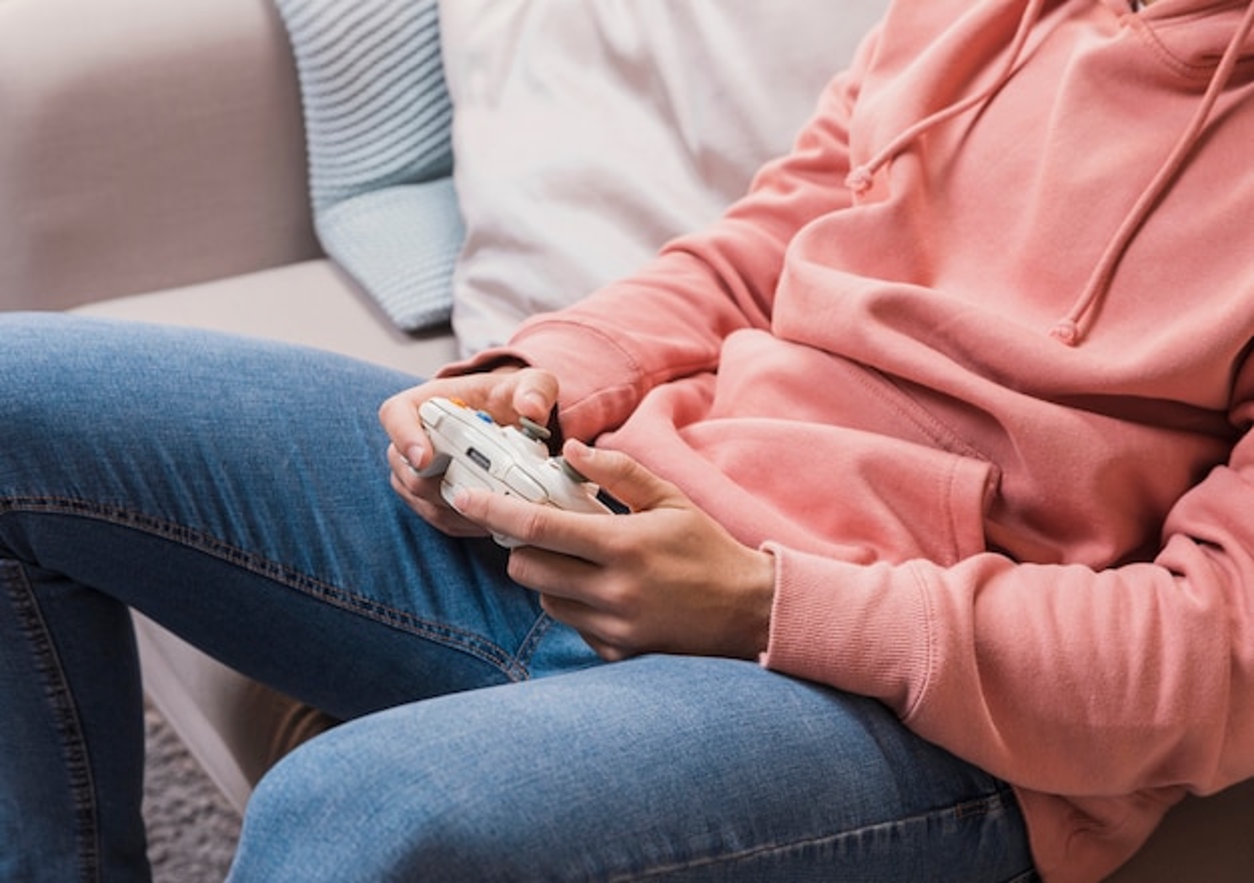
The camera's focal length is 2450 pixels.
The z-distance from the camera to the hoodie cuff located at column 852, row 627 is 1.24 m.
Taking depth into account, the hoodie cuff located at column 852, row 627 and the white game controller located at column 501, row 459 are 0.21 m apart.
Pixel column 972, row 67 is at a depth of 1.46 m.
